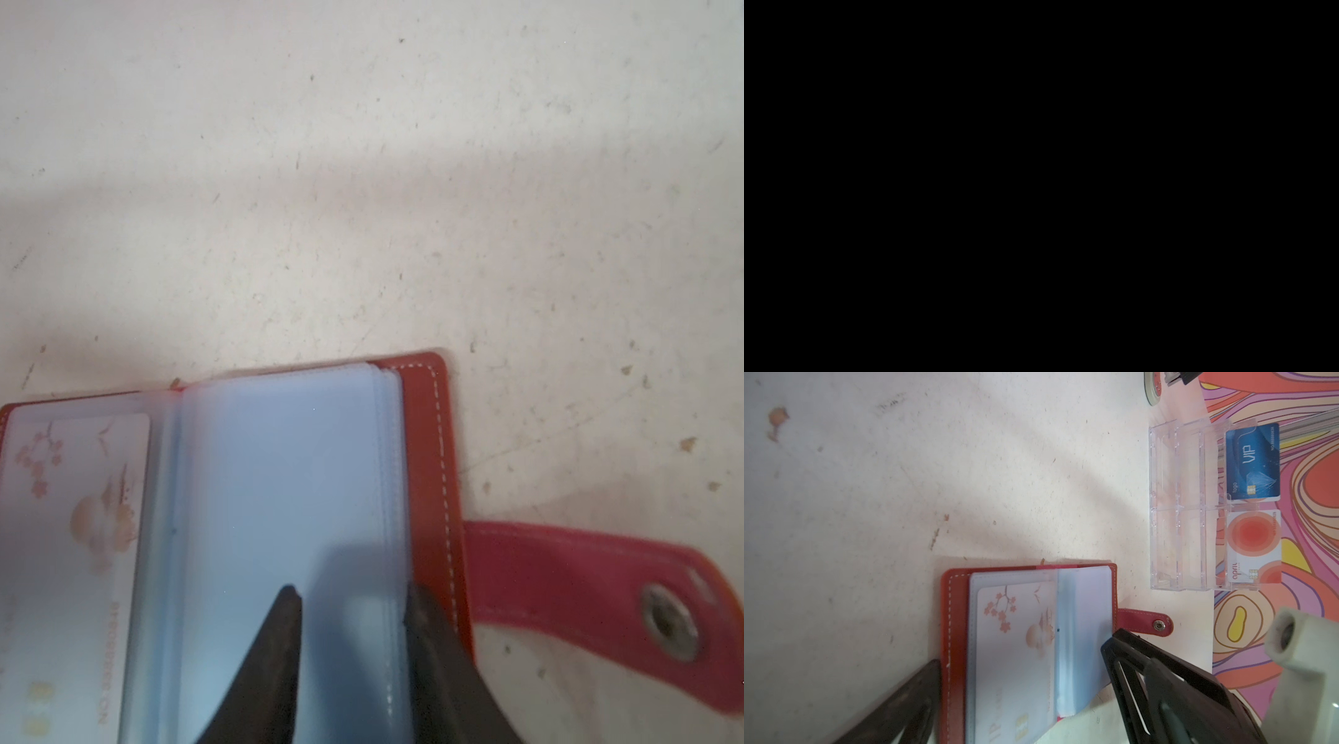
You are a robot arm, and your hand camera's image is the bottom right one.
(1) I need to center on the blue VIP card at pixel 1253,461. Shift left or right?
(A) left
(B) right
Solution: (B)
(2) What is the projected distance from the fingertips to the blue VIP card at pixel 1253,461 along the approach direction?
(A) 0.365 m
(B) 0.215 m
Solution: (B)
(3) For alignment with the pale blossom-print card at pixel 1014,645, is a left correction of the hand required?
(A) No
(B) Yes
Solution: (B)
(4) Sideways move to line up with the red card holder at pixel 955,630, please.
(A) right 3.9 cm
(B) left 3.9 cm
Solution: (B)
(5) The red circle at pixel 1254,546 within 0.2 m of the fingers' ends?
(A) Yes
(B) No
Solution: (B)
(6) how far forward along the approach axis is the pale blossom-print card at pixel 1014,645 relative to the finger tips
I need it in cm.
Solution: 1.8 cm
